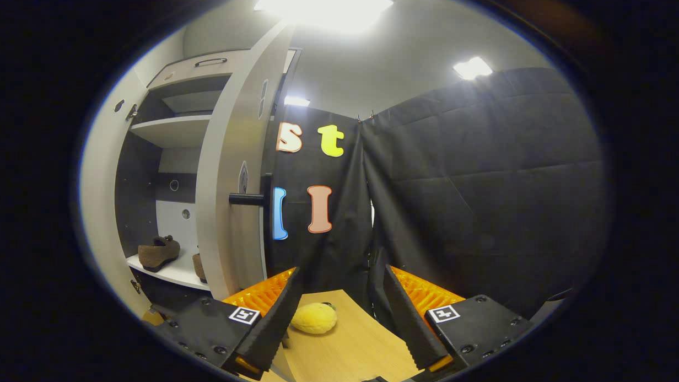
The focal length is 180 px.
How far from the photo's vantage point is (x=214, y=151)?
11.0 centimetres

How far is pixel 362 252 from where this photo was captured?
1.08 m

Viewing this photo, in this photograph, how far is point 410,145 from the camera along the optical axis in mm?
903

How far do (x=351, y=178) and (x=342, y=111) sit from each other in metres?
0.62

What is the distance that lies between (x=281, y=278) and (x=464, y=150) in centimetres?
84.5

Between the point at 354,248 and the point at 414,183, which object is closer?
the point at 414,183

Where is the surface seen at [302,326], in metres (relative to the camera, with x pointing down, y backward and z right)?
(0.529, -0.424, -0.131)

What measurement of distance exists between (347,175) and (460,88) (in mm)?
974

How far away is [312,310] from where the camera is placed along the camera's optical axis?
0.50m

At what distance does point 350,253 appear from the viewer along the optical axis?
1082 mm

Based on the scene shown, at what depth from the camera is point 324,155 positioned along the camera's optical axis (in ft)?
3.71

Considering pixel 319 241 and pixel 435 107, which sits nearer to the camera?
pixel 435 107

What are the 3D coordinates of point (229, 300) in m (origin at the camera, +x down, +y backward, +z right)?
(0.077, -0.073, -0.070)

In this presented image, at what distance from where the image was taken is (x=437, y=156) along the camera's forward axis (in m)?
0.75

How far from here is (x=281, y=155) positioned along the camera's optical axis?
98.9 cm

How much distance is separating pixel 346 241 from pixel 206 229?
3.505 feet

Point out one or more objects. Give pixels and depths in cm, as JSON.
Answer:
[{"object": "yellow plush toy", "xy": [314, 318], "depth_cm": 45.6}]

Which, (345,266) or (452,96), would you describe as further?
(345,266)
